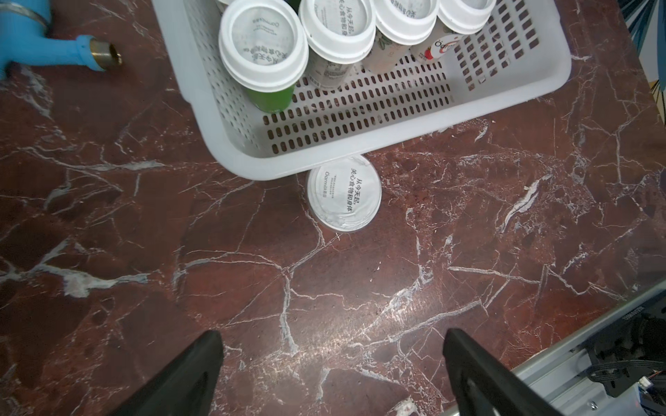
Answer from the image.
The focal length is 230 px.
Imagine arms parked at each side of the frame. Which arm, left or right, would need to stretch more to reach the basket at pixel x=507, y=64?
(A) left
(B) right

(A)

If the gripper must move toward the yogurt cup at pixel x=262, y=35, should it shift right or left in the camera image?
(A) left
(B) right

(A)

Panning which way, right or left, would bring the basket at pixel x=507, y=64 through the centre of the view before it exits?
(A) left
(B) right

(B)

